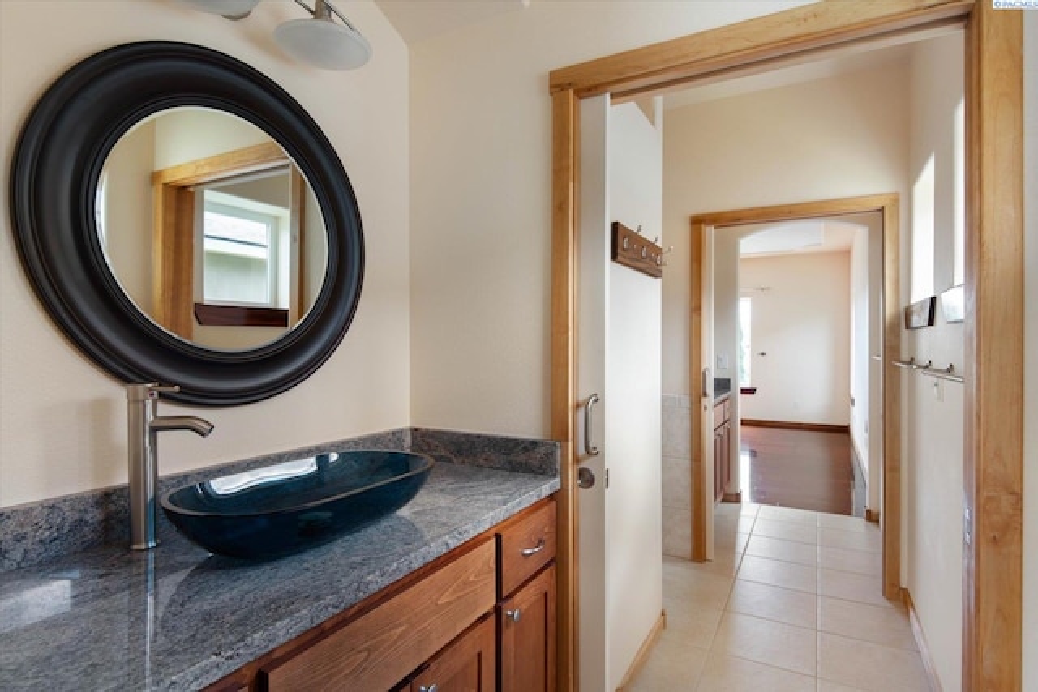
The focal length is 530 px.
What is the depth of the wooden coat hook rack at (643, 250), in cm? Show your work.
Edge pixels: (611, 240), (665, 261)
Real span: about 21.7 cm
Span in pixels = sqrt((665 - 611)^2 + (261 - 240)^2) = 58 px
Depth = focal length * real span / span in pixels = 530 * 21.7 / 58 = 198.3 cm
